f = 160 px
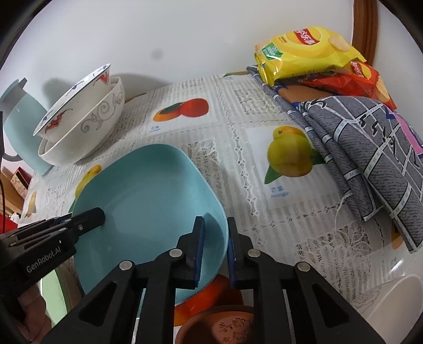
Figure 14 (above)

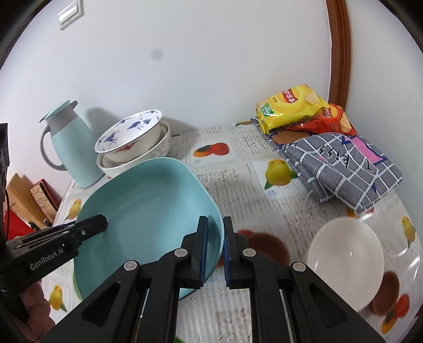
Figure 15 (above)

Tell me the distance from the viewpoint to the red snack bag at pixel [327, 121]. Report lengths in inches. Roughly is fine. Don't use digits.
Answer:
thirteen inches
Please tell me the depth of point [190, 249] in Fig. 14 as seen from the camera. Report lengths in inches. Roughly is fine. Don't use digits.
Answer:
three inches
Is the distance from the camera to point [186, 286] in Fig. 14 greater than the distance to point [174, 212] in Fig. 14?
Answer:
no
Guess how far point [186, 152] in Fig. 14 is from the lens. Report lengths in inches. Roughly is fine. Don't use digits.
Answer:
seven inches
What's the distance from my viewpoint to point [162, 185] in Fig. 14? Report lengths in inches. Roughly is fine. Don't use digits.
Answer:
six inches
